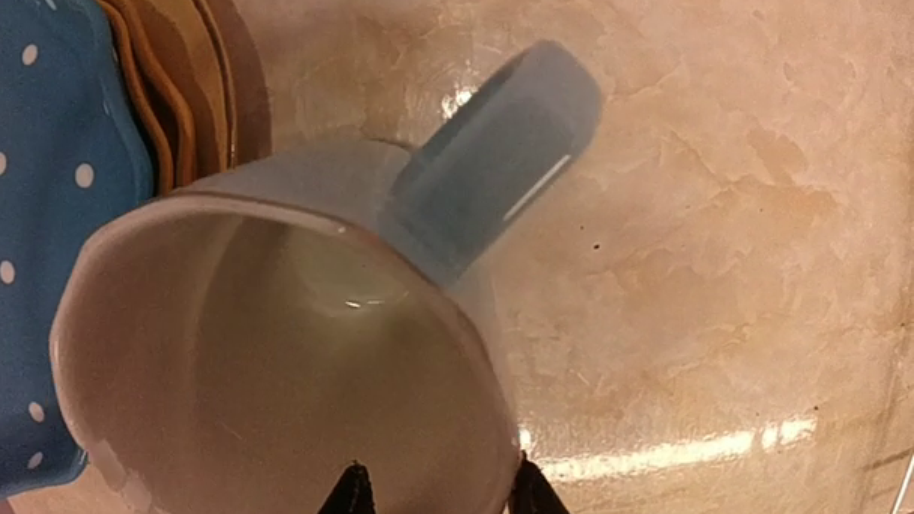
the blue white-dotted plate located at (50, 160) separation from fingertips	14.4 cm
